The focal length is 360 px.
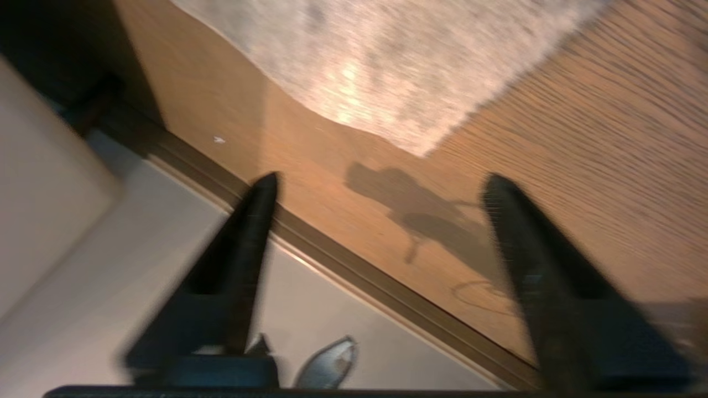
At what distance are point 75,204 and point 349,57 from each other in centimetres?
52.5

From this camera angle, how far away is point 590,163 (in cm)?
26.4

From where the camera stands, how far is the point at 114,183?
0.629 metres

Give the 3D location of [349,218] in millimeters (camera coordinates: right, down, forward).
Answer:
(-11, 28, 609)

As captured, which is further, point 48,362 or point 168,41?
point 48,362

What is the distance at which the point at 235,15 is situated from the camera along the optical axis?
324 millimetres

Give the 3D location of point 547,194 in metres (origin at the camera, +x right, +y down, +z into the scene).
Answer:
(0.171, -0.007, 0.316)

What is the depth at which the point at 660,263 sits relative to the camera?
0.310m

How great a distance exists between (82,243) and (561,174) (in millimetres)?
728

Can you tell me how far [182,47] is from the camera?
0.429 metres

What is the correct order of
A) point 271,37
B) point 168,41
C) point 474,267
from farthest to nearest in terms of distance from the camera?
point 474,267 → point 168,41 → point 271,37

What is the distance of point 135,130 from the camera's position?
0.683m

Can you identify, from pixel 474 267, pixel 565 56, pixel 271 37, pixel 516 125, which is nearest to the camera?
pixel 565 56

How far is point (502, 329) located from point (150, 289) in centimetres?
64.1

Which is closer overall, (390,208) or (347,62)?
(347,62)

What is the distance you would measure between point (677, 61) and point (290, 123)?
0.366 meters

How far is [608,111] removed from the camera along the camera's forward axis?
22.4cm

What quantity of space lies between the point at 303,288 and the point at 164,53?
457 millimetres

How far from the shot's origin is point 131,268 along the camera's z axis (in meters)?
0.624

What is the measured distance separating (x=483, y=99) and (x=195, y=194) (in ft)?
1.942

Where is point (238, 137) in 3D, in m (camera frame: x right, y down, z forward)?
(-0.189, -0.103, 0.570)

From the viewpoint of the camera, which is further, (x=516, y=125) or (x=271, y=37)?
(x=271, y=37)

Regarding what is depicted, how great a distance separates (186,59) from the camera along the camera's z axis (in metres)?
0.446
